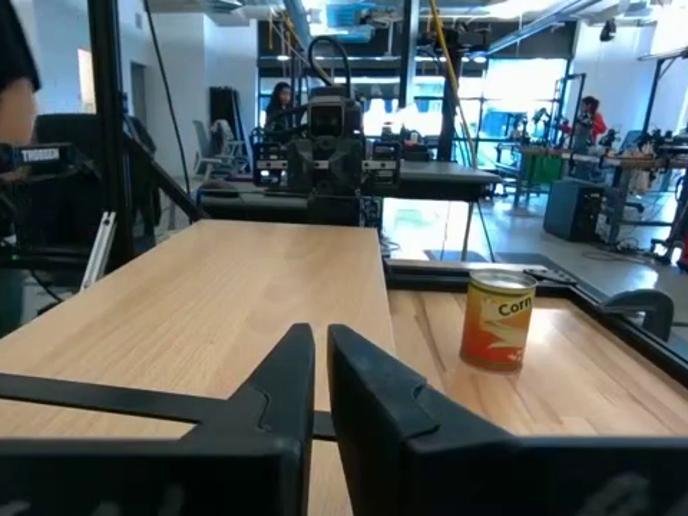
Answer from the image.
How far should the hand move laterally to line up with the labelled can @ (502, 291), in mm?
216 mm to the right
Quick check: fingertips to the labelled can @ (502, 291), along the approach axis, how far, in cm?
34.0 cm
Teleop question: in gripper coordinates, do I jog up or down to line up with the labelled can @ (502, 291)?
down
